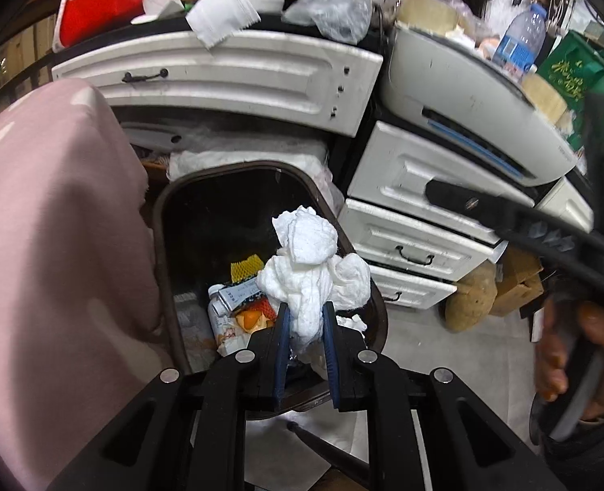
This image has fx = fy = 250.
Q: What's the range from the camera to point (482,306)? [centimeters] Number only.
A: 68.1
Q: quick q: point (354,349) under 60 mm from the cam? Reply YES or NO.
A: NO
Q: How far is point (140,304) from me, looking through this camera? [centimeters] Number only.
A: 15.5
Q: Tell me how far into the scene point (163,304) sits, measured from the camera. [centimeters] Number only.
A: 19.9
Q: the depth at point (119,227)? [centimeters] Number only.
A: 12.8
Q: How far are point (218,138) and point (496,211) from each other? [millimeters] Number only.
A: 534
